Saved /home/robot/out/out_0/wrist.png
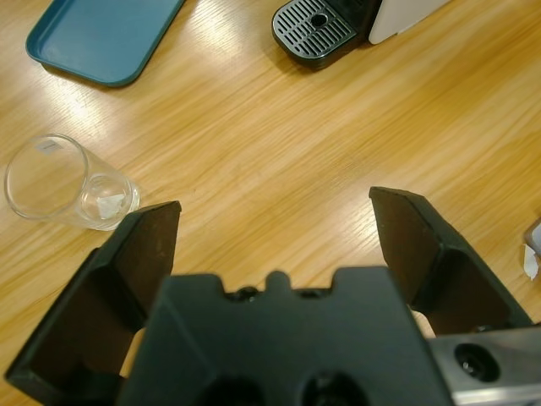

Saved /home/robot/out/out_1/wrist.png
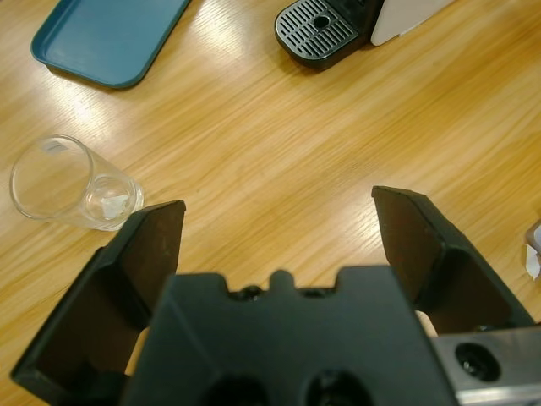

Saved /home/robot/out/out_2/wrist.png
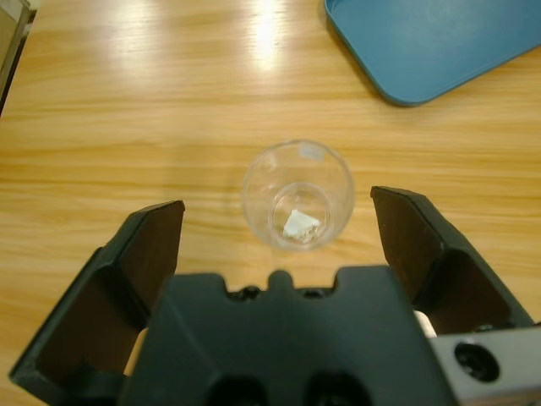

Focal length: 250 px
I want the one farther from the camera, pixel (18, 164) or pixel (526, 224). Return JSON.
{"result": "pixel (18, 164)"}
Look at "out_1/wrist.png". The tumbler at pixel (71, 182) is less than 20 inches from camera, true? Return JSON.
{"result": true}
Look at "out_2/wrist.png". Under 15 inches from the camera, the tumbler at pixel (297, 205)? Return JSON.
{"result": true}
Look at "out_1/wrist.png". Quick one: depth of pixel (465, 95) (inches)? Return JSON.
{"result_in": 11.7}
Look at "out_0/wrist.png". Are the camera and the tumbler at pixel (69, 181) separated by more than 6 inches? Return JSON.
{"result": true}
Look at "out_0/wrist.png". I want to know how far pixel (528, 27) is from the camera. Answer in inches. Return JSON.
{"result_in": 12.3}
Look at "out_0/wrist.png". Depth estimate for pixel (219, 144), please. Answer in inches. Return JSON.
{"result_in": 11.3}
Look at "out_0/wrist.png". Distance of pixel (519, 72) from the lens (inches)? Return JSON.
{"result_in": 11.8}
